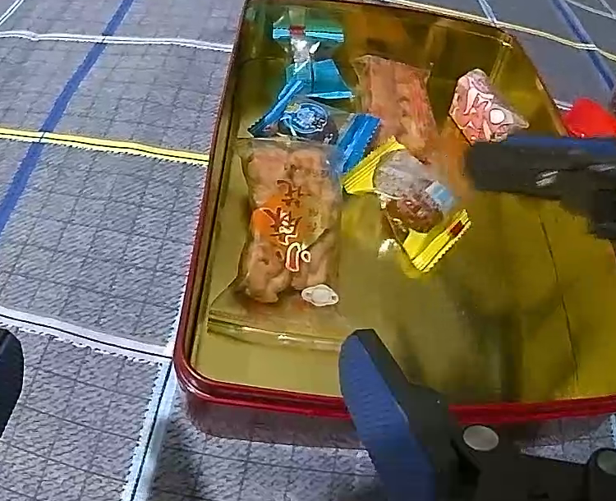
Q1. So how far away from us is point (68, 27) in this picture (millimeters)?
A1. 320

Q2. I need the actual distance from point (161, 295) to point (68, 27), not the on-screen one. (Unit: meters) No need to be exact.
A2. 0.24

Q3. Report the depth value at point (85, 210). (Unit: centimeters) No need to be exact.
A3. 23

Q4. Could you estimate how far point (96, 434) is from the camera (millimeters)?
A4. 169

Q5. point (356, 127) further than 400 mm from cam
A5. No

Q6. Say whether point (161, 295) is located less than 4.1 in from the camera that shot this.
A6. No

